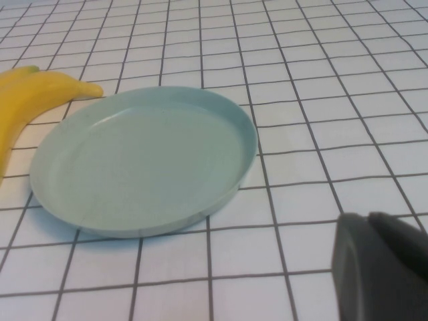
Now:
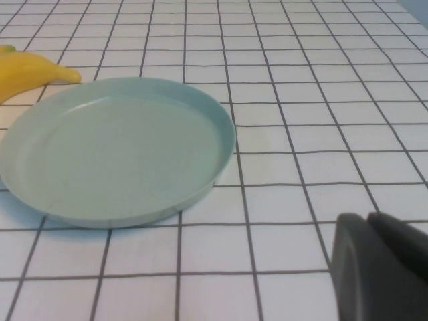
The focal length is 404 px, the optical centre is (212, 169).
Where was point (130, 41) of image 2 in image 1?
[148, 51]
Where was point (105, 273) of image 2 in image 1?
[139, 282]
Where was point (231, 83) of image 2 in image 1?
[249, 85]
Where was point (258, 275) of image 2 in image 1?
[290, 276]
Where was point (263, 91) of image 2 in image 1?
[282, 89]
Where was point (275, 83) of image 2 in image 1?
[294, 81]
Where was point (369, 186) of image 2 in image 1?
[398, 178]
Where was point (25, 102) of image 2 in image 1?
[52, 120]
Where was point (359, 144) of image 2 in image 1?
[384, 136]
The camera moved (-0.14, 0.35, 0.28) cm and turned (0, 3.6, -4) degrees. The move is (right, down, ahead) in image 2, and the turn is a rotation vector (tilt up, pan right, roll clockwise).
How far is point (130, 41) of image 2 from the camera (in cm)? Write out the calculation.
Same point in image 1: (148, 51)
Lens distortion: small
Corrected for the turn = (148, 51) rotated by (0, -3.6, 4) degrees = (130, 45)
Shift in y = 45 - 41 = 4 px, too small to triangulate
Depth ≈ 51.1 cm
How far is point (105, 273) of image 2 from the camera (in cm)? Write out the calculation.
Same point in image 1: (139, 282)
Lens distortion: small
Corrected for the turn = (139, 282) rotated by (0, -3.6, 4) degrees = (105, 277)
Shift in y = 277 - 273 = 4 px, too small to triangulate
Depth ≈ 26.4 cm
